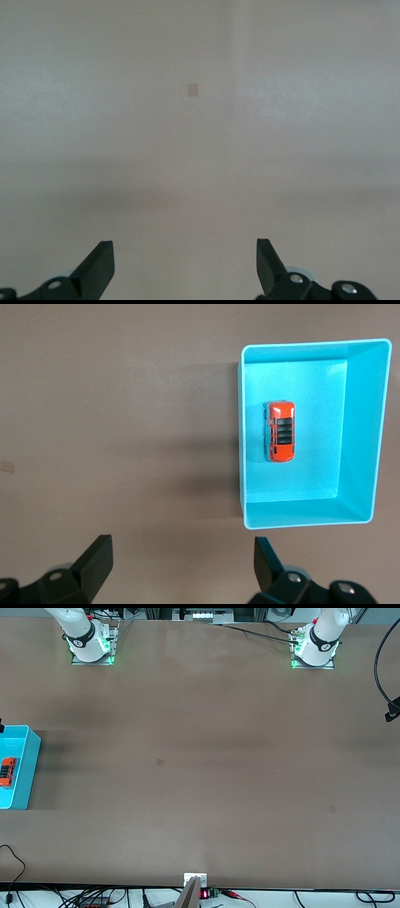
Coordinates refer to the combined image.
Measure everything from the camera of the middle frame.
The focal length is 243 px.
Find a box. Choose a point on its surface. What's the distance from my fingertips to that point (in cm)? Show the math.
Where the fingertips would meet: pixel (185, 542), depth: about 16.4 cm
Box: pixel (358, 429), depth: about 45.7 cm
Forward = object depth - fingertip depth = 45.7 - 16.4 = 29.3 cm
Right of the fingertips: about 31.1 cm
Down from the fingertips: about -10.9 cm
Distance = sqrt(forward^2 + right^2 + down^2) = sqrt(29.3^2 + 31.1^2 + (-10.9)^2) = 44.1 cm
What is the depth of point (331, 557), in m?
0.57
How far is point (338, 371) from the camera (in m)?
0.48
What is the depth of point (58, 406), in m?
0.49
